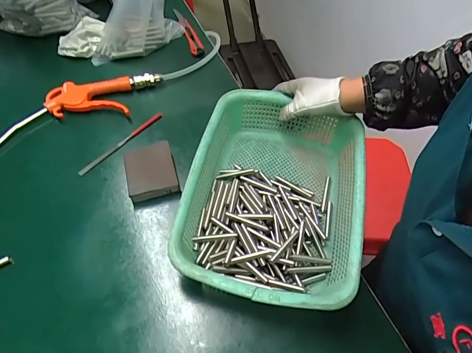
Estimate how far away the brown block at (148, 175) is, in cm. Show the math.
Opposite edges: (142, 147), (156, 197)
True size ≈ 7.7 cm
Size in pixels = √((156 − 142)² + (197 − 147)²) = 52 px
Focal length ≈ 340 px
Depth = focal length × true size ÷ size in pixels = 340 × 7.7 ÷ 52 = 50.3 cm
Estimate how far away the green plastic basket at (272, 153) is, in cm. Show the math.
Opposite edges: (266, 91), (266, 304)
True size ≈ 28.4 cm
Size in pixels = 304 − 91 = 213 px
Depth = focal length × true size ÷ size in pixels = 340 × 28.4 ÷ 213 = 45.3 cm
